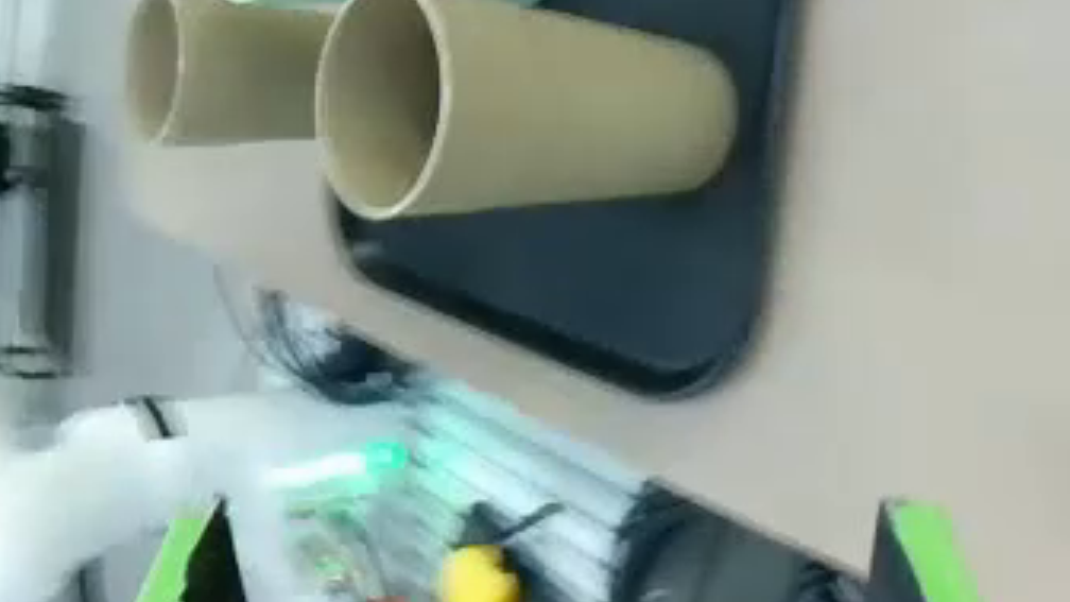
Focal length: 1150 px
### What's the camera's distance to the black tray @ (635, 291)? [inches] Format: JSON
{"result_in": 20.9}

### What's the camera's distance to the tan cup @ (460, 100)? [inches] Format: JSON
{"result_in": 14.8}

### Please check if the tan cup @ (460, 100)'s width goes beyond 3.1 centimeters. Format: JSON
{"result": true}

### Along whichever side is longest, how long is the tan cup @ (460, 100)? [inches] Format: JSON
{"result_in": 6.8}

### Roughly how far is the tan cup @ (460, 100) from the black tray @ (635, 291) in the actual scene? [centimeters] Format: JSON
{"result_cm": 18.4}

